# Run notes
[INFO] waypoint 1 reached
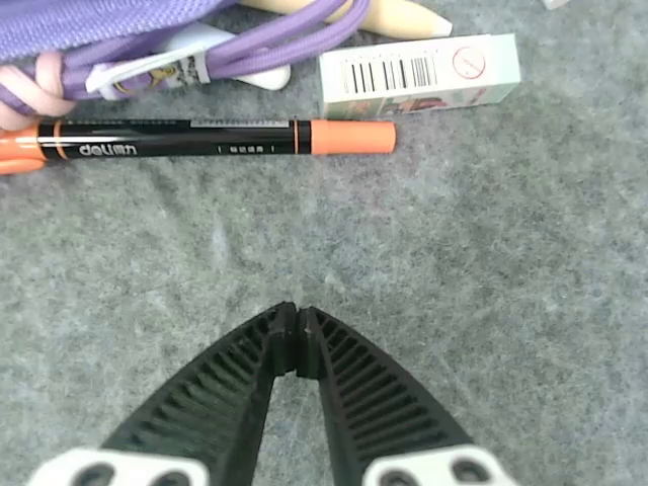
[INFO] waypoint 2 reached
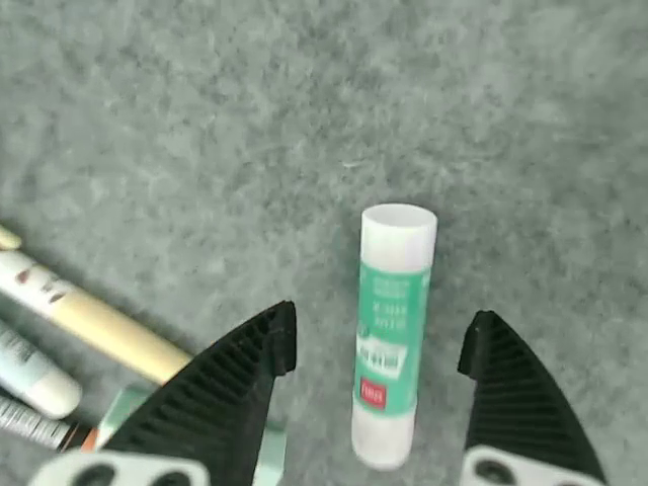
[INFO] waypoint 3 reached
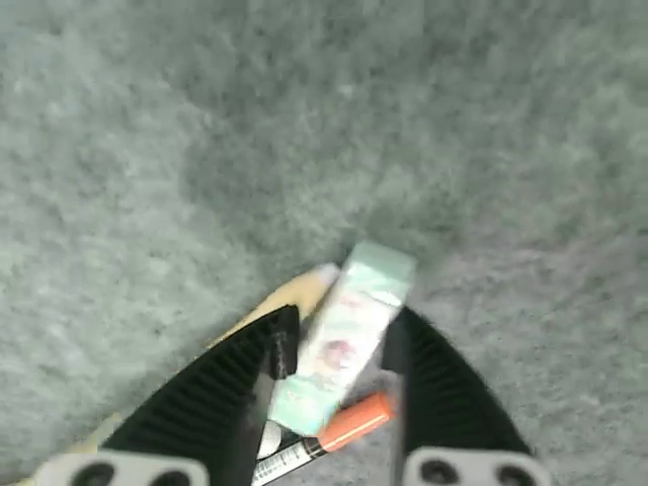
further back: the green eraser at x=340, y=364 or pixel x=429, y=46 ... the green eraser at x=340, y=364
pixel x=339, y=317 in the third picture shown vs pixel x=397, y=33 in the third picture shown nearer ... pixel x=397, y=33 in the third picture shown
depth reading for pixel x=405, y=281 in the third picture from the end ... 14 cm
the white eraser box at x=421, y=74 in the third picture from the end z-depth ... 14 cm
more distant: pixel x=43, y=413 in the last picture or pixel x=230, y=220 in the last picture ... pixel x=43, y=413 in the last picture
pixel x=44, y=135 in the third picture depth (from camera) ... 10 cm
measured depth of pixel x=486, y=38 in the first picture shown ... 14 cm
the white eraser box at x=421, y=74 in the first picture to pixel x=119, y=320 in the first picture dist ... 11 cm
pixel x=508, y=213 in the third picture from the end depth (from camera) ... 15 cm
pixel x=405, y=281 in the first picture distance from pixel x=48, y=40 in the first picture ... 12 cm
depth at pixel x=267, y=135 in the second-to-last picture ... 13 cm
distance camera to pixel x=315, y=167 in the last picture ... 11 cm
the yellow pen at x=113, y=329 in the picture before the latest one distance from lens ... 14 cm
